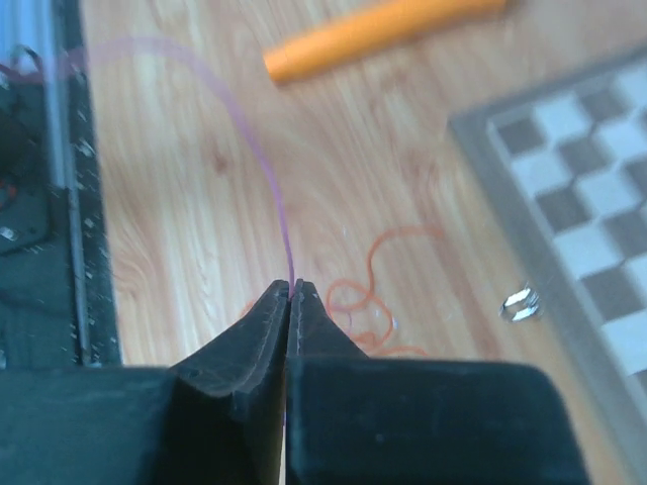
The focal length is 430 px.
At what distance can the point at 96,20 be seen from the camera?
46.0 centimetres

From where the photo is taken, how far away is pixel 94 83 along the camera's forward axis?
0.432 metres

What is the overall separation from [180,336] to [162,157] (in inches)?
6.54

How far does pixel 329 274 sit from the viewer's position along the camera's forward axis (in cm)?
33.4

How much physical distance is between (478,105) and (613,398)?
0.704 feet

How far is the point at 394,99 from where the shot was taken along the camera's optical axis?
0.372 metres

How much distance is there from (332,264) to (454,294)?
9.2cm

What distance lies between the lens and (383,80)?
380mm

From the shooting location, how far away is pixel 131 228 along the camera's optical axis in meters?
0.372

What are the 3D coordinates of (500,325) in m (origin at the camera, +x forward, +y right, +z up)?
(0.304, 0.122, -0.057)

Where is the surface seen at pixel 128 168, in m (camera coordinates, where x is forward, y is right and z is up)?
(0.393, -0.180, 0.069)

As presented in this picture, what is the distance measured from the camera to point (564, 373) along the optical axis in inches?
11.38

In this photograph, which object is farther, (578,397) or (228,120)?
(228,120)

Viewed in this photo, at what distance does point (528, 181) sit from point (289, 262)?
18.2 cm

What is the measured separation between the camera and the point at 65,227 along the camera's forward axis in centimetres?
38.3

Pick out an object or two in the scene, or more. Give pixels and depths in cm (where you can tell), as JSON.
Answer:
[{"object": "thin pinkish cable", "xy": [270, 173]}, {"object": "small metal clip", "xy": [520, 303], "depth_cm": 30.5}]

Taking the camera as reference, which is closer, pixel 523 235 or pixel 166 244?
pixel 523 235

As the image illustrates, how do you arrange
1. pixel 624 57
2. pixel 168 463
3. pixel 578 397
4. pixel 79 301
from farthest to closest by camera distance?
pixel 79 301 > pixel 624 57 > pixel 578 397 > pixel 168 463
